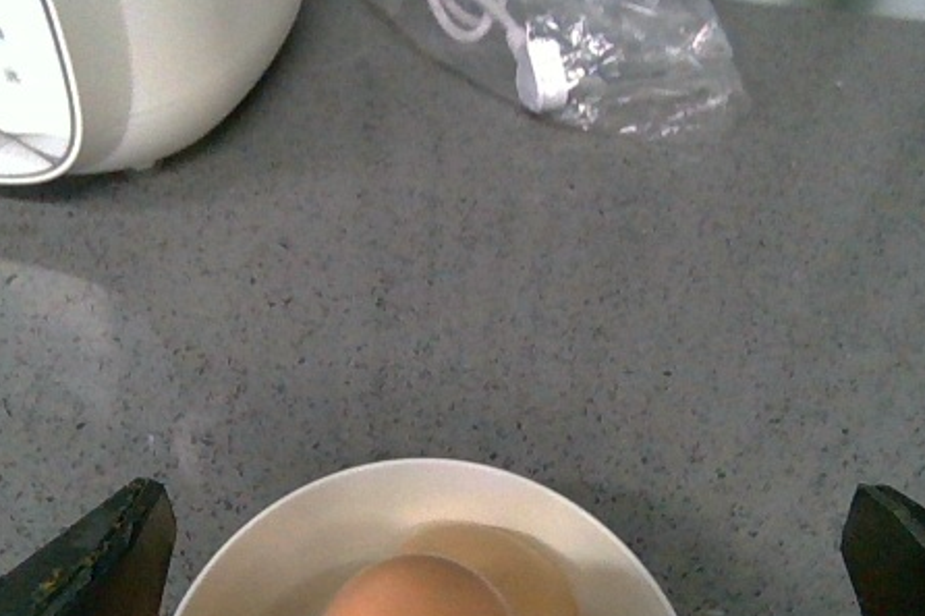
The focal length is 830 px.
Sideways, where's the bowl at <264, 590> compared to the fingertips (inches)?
left 1.9

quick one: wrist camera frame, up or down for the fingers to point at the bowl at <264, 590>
down

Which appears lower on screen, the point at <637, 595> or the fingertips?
the point at <637, 595>

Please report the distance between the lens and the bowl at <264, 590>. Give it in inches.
7.9

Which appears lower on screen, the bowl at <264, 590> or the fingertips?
the bowl at <264, 590>

